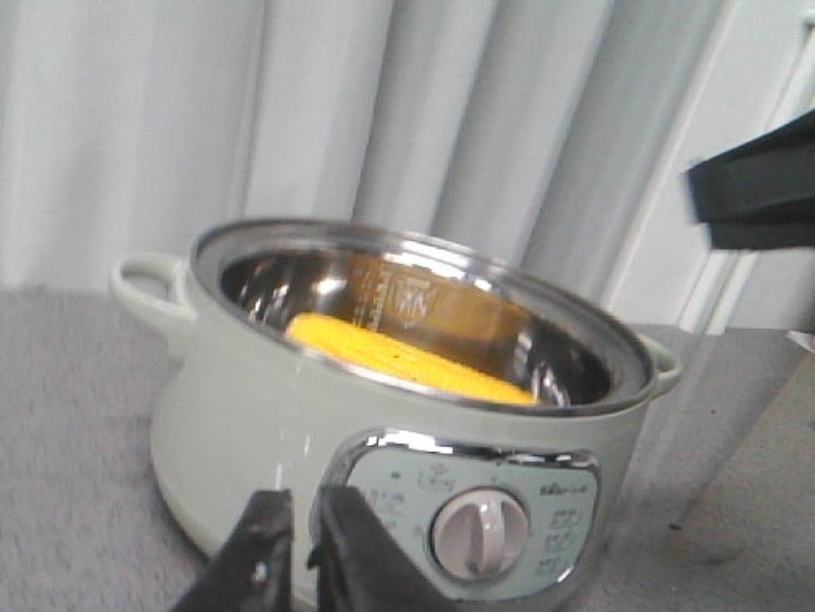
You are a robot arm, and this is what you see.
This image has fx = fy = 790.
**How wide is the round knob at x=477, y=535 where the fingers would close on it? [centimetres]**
My estimate is 4.0 cm.

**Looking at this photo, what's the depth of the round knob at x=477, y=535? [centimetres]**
The camera is 31.7 cm from the round knob at x=477, y=535.

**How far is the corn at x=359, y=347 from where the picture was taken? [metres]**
Roughly 0.447 m.

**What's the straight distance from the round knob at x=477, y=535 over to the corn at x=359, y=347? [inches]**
6.1 in

